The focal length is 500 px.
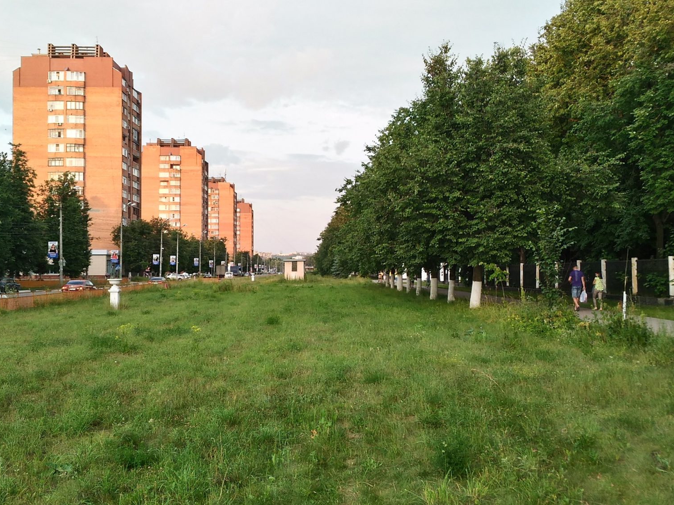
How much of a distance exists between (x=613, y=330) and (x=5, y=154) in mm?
58261

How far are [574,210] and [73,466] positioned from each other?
21.2 metres

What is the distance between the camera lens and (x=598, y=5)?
2597 cm

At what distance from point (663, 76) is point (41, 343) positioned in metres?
24.8

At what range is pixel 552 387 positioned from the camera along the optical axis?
6959 mm

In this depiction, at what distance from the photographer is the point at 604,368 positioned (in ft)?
25.9

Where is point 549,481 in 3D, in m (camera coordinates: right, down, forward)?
(1.63, 1.78, 4.04)

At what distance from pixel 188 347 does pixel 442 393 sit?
5.85 metres

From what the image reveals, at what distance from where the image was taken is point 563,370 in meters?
7.94

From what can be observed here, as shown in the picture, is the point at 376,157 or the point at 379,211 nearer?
the point at 379,211

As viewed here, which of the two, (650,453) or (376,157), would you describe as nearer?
(650,453)

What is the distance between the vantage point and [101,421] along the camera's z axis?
5.47m

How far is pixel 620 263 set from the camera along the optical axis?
24.2 metres

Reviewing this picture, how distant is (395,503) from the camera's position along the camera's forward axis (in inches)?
148

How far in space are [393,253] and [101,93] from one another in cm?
6729

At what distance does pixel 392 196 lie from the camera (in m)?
20.2

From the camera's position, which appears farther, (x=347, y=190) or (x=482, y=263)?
(x=347, y=190)

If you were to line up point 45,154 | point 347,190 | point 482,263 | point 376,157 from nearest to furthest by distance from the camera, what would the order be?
point 482,263 → point 376,157 → point 347,190 → point 45,154

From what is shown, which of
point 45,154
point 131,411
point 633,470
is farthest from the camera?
point 45,154

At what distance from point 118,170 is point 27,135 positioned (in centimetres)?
1420

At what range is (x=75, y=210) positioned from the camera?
56.9 metres

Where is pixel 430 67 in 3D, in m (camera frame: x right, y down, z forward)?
(4.96, -9.91, 27.37)

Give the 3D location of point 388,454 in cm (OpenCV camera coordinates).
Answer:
(47, 188, 470)
